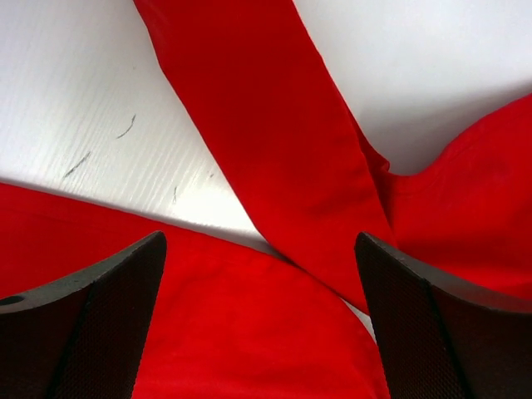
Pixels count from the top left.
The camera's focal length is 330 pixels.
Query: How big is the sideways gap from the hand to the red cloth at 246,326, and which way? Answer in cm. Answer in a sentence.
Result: Lining my fingers up with the red cloth at 246,326 takes a sideways move of 1.4 cm to the left.
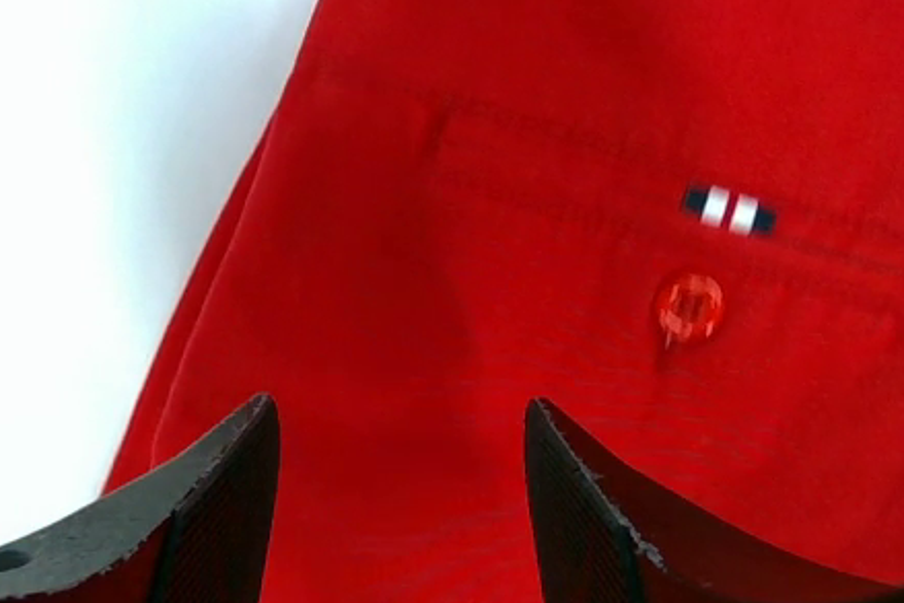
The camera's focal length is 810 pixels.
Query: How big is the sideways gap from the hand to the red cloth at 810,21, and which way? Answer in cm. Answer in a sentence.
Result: Lining my fingers up with the red cloth at 810,21 takes a sideways move of 8.3 cm to the right.
